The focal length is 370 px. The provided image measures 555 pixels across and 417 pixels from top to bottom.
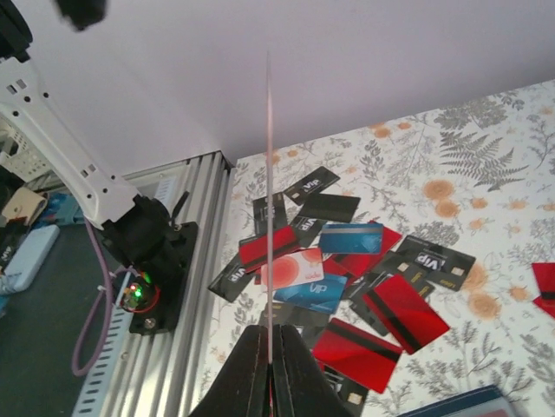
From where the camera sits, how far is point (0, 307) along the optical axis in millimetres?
620

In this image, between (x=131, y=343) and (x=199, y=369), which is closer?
(x=199, y=369)

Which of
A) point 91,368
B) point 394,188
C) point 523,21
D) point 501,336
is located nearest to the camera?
point 501,336

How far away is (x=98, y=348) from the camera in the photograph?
0.477 meters

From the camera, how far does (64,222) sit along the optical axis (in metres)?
0.750

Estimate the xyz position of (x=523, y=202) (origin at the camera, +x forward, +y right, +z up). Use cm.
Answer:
(47.2, 30.9, 0.7)

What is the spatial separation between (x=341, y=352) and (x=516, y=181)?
32.9cm

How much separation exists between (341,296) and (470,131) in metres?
0.354

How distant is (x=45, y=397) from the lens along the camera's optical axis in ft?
1.557

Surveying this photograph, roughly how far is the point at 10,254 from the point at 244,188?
48.4 cm

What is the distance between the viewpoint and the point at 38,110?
371mm

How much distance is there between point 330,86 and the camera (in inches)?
26.80

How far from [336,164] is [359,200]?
0.103 metres

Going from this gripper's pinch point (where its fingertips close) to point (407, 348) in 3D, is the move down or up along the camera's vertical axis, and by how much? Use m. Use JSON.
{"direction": "down", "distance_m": 0.111}

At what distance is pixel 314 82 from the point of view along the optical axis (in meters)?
0.676

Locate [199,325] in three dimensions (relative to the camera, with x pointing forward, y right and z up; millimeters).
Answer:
(489, -103, -155)

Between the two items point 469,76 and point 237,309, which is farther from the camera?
point 469,76

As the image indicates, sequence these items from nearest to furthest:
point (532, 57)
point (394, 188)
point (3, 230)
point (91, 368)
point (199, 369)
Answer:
1. point (199, 369)
2. point (91, 368)
3. point (394, 188)
4. point (532, 57)
5. point (3, 230)

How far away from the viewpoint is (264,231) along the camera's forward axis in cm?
57.7

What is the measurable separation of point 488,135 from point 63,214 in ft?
2.650

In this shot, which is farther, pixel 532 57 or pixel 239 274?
pixel 532 57

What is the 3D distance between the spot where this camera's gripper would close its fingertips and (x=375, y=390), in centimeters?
32.4

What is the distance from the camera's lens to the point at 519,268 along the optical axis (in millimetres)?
412

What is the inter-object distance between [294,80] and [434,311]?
18.00 inches

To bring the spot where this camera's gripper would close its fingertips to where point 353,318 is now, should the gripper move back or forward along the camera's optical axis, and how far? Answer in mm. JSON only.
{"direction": "forward", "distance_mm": 335}

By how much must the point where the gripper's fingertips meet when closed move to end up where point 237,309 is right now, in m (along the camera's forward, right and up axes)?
(0.393, -0.053, -0.098)

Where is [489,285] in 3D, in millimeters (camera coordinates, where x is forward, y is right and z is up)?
(410, 232, -84)
